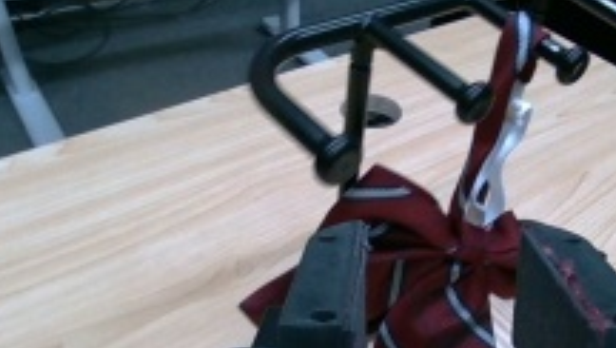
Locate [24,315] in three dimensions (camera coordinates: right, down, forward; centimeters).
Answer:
(-15.1, 7.7, 34.5)

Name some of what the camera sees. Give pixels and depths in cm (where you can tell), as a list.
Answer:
- bow tie (420, 289)
- rack (406, 18): 20.3 cm

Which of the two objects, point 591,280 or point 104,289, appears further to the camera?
point 104,289

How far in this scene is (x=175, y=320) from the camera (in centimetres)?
34.1

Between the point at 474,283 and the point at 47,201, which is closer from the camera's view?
the point at 474,283

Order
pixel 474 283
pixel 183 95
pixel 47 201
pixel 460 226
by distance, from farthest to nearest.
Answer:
pixel 183 95 > pixel 47 201 > pixel 474 283 > pixel 460 226

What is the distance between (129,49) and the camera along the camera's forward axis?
6.145 feet

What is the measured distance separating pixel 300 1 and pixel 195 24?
1.272 feet

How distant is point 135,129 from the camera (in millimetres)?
477

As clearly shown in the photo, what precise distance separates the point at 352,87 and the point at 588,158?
0.32 m

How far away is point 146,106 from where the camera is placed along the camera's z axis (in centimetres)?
164.8

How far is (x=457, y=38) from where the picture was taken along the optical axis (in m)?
0.60

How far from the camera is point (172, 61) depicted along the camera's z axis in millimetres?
1824

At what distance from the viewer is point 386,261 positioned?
24.5cm

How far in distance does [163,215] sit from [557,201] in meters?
0.27

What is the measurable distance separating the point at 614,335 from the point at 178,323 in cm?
29.9

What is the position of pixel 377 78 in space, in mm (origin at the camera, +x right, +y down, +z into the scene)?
(62, -82, 543)

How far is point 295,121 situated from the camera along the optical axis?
15.6cm
